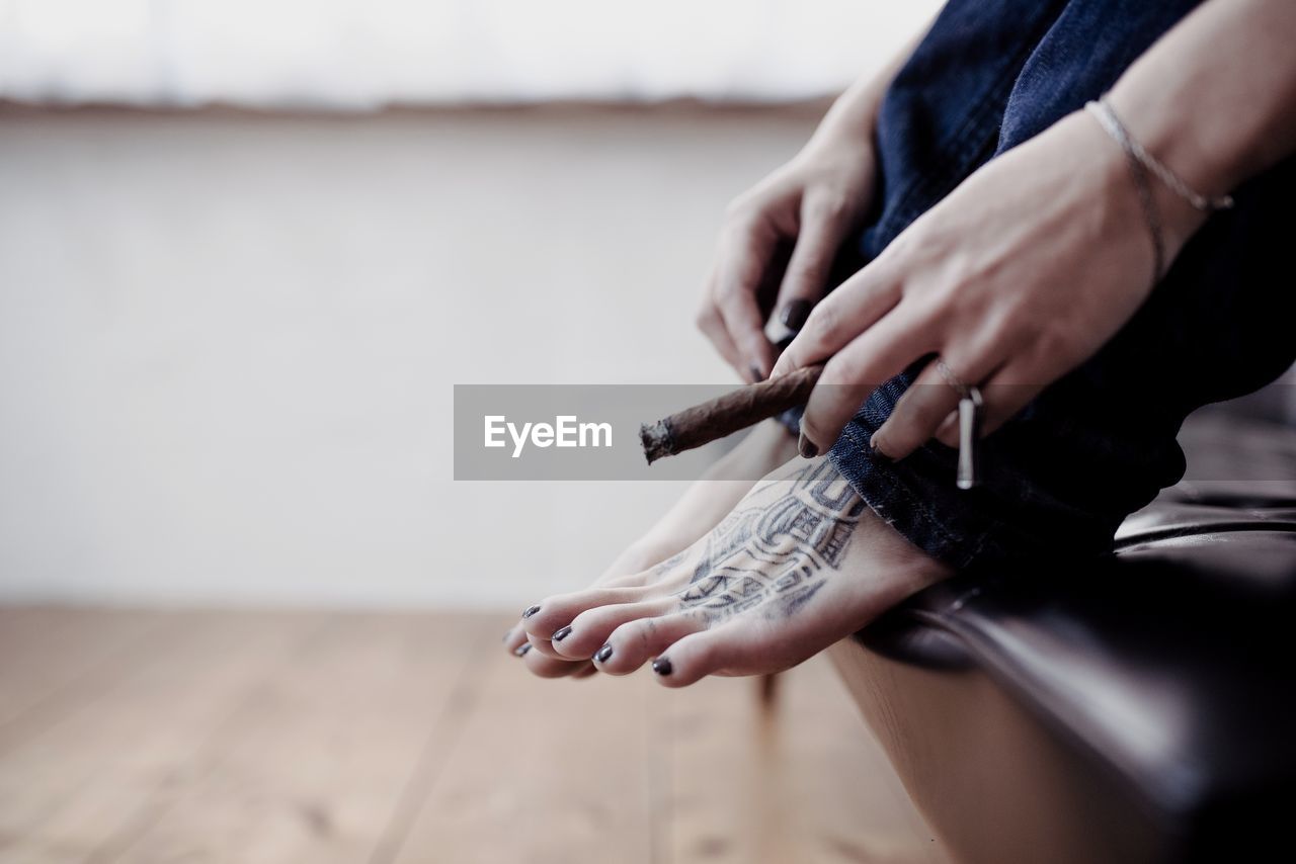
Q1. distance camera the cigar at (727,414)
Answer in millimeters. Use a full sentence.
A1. Seen from the camera, the cigar at (727,414) lies at a depth of 521 mm.

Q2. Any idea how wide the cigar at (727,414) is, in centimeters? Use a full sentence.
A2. The cigar at (727,414) has a width of 1.6 cm.

